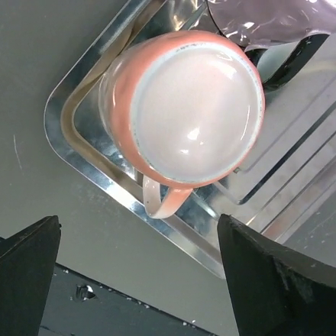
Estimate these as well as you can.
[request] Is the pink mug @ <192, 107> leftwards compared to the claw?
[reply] Nope.
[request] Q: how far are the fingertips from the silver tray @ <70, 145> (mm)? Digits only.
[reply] 100
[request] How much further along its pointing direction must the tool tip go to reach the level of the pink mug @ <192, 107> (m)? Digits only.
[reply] 0.043
